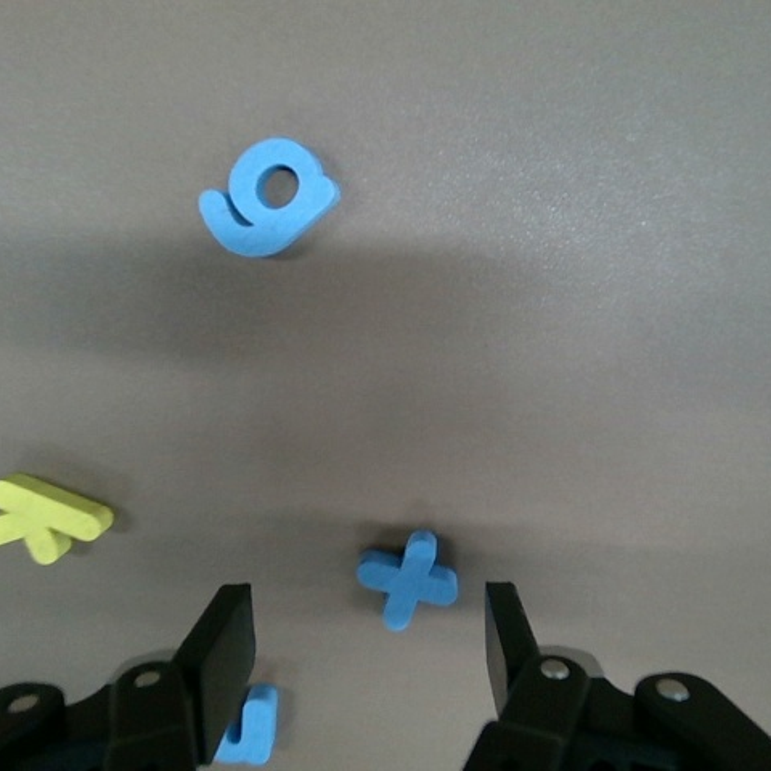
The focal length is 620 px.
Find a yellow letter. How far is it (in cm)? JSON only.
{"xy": [40, 518], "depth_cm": 17.7}
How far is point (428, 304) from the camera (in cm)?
17.0
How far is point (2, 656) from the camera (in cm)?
19.6
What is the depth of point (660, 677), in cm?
10.9
